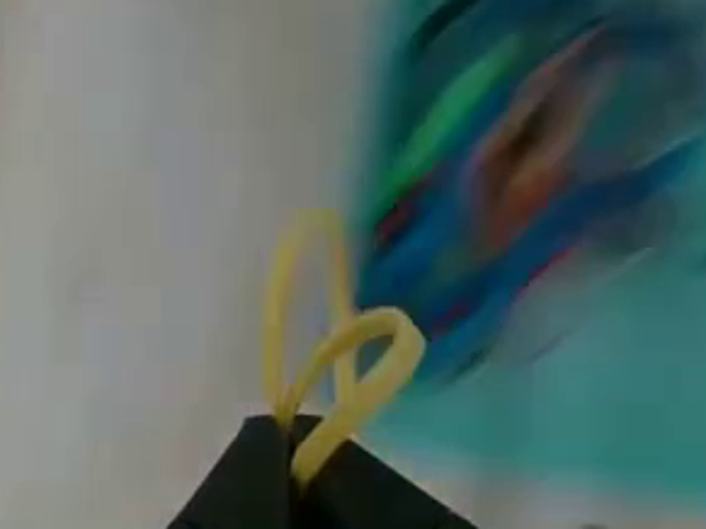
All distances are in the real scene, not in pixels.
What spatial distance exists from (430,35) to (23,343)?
18.4cm

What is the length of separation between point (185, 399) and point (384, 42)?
0.500 ft

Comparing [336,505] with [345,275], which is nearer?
[336,505]

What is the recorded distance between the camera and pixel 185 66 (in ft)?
0.960

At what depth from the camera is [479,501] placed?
0.950 feet

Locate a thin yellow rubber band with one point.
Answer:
[328,357]

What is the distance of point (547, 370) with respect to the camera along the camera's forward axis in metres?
0.299

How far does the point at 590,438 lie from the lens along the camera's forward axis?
29.9cm

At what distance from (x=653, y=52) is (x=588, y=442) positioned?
140mm

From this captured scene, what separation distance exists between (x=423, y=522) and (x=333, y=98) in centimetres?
24.3

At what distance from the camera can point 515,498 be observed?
292mm

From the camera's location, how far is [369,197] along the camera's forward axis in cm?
29.5

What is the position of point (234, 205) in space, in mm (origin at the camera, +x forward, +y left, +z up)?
(289, 44, 22)

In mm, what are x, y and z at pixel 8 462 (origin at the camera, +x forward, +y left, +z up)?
(263, 123, -71)

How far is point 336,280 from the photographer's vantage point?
29.2cm

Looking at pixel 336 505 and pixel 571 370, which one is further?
pixel 571 370

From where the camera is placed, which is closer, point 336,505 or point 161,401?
point 336,505

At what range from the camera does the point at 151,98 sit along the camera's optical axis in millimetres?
289
